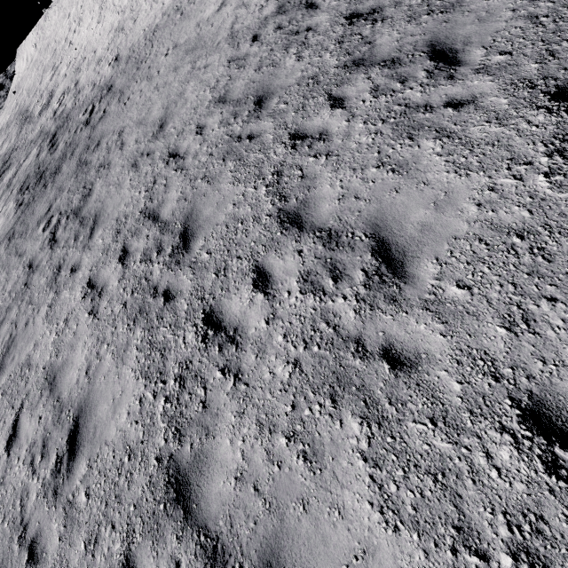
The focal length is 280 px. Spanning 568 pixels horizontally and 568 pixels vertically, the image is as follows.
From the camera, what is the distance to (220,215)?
5770mm

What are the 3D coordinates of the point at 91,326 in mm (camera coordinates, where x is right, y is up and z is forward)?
(-4062, -891, 6004)

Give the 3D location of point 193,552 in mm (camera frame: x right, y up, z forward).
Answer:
(-1017, -3002, 3176)

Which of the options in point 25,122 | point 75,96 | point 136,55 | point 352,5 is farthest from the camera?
point 25,122

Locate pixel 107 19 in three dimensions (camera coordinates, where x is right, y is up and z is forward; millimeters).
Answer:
(-13453, 20163, 21688)

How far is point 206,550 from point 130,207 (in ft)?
24.8

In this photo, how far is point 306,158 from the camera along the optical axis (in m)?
5.41

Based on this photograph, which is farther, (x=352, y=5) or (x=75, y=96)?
(x=75, y=96)

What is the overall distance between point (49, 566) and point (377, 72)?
972 cm

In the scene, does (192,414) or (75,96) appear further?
(75,96)

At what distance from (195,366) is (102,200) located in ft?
23.8

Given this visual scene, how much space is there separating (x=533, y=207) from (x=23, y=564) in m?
8.28

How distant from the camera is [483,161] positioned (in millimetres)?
3791

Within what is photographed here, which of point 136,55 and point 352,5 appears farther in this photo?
point 136,55

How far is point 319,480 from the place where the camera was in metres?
2.96

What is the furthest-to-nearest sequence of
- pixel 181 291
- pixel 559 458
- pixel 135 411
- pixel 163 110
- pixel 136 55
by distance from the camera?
pixel 136 55 > pixel 163 110 > pixel 181 291 > pixel 135 411 > pixel 559 458

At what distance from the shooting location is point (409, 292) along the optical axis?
343cm

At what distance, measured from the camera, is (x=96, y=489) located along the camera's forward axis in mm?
4109

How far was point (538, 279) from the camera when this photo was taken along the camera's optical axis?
9.60ft

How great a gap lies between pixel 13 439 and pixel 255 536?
216 inches

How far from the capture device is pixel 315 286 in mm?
4039

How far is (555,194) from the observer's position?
322cm

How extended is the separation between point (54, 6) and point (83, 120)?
4399 cm
